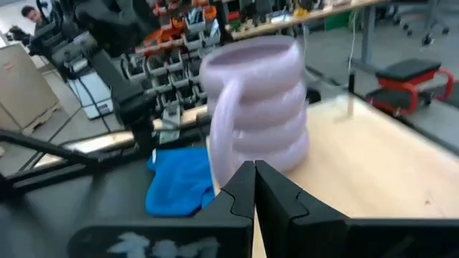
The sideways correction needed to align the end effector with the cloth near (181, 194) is 98 mm left.
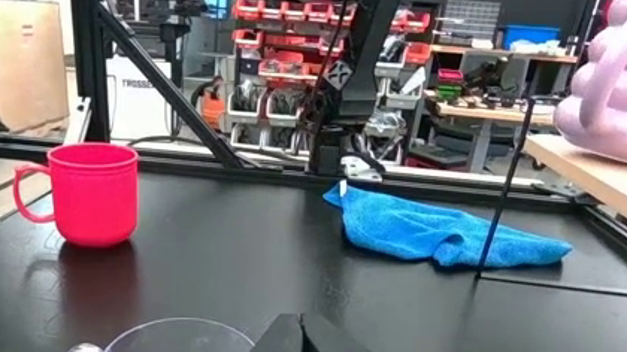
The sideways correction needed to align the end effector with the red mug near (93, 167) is 158 mm left.
